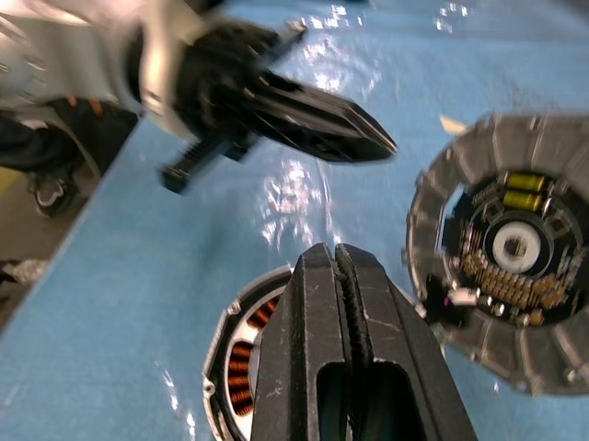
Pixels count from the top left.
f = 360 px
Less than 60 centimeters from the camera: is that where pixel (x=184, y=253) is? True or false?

True

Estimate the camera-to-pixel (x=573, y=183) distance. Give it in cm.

11.1 centimeters

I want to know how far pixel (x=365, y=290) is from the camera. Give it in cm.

7.3 centimeters

